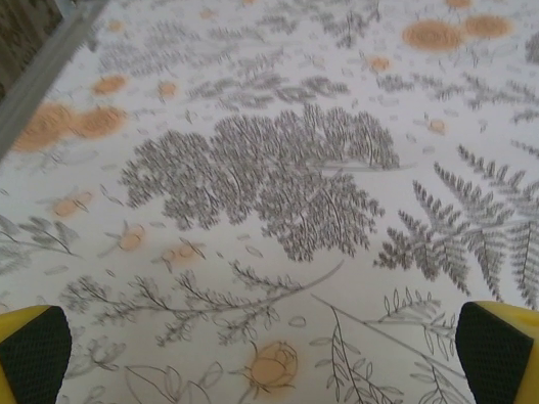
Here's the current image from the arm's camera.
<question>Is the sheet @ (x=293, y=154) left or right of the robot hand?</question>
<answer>Looks like right.</answer>
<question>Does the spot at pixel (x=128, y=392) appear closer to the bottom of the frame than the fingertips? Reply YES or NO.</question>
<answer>YES.</answer>
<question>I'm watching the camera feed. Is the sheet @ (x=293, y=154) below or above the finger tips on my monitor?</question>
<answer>In the shot, the sheet @ (x=293, y=154) is above the finger tips.</answer>
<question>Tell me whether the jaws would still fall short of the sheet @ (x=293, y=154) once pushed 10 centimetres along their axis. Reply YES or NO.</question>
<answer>YES</answer>
